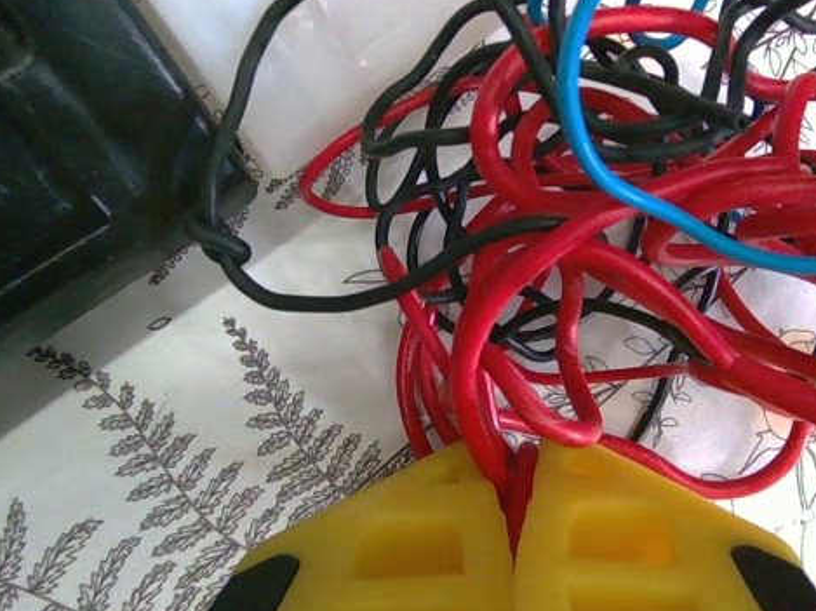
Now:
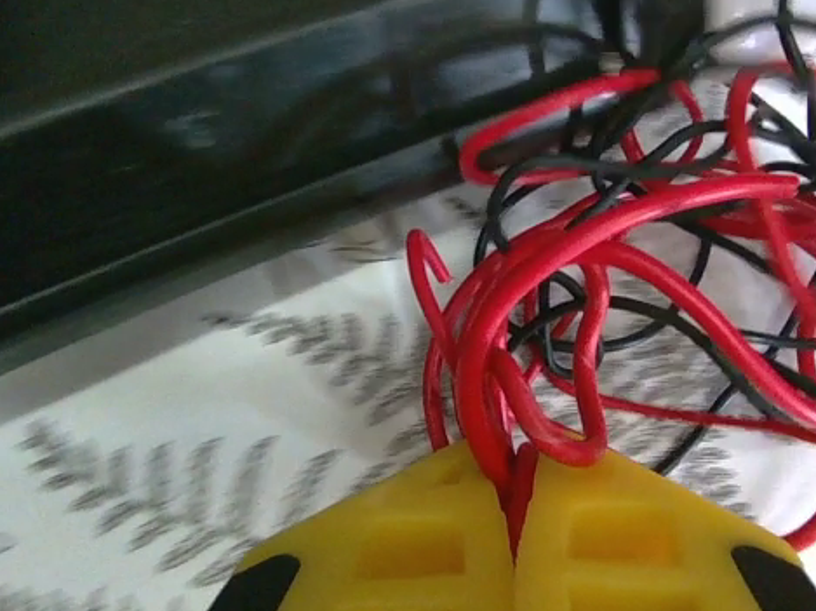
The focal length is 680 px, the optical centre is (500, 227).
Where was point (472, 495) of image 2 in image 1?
on the gripper
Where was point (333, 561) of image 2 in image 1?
on the gripper
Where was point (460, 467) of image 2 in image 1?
on the gripper
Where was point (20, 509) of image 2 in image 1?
out of view
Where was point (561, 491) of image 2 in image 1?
on the gripper
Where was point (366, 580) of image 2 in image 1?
on the gripper
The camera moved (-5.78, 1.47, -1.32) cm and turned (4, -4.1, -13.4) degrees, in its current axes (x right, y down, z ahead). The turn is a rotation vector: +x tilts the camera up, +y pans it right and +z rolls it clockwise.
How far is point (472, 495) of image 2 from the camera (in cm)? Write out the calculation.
Same point in image 1: it moves with the camera, so can't triangulate
Estimated depth ≈ 7.5 cm
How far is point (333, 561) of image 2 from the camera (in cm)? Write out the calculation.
Same point in image 1: it moves with the camera, so can't triangulate
Estimated depth ≈ 6.3 cm
